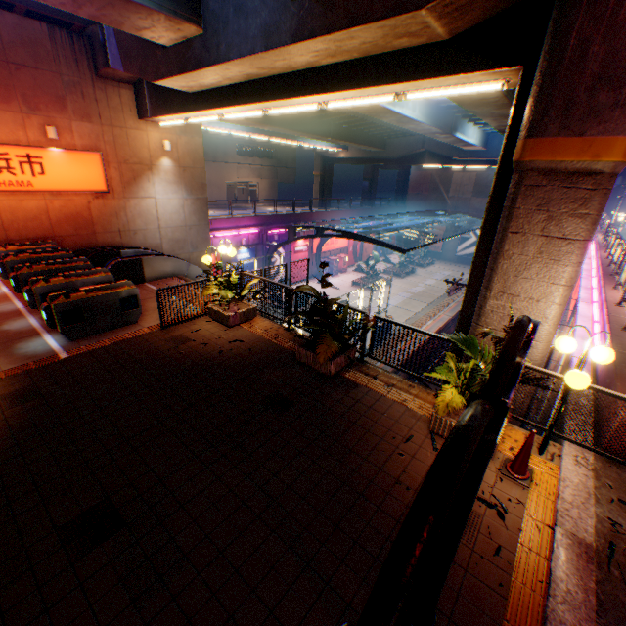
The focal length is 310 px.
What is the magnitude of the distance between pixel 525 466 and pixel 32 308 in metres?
13.2

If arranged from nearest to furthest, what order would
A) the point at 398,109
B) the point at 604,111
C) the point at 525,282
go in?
1. the point at 604,111
2. the point at 525,282
3. the point at 398,109

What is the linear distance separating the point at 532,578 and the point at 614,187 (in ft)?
225

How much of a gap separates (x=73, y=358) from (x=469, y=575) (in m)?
8.51

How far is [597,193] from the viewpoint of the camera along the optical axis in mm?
4988

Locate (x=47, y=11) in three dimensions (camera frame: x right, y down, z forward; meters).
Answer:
(-9.64, -10.95, 11.36)

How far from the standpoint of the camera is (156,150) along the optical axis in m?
15.3

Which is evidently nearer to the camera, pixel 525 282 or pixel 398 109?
pixel 525 282

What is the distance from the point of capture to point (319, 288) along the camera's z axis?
32.3 meters

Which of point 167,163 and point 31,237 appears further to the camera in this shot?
point 167,163

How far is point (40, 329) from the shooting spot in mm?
8539

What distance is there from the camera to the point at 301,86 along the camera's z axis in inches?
341

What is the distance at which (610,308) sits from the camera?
9883 mm

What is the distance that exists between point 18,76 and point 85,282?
28.3 ft

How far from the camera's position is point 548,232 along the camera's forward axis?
5500 mm

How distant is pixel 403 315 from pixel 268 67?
2147cm

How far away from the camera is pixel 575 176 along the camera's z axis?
16.7 ft

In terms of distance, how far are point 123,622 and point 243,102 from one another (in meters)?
12.2

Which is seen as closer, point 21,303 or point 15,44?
point 21,303

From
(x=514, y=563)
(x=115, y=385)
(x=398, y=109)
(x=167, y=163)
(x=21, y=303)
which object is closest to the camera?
(x=514, y=563)

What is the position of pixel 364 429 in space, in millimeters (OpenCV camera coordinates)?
(932, 2121, 5680)

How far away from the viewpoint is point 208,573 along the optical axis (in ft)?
11.6

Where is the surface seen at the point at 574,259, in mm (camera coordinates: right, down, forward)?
(4516, -920, 5402)
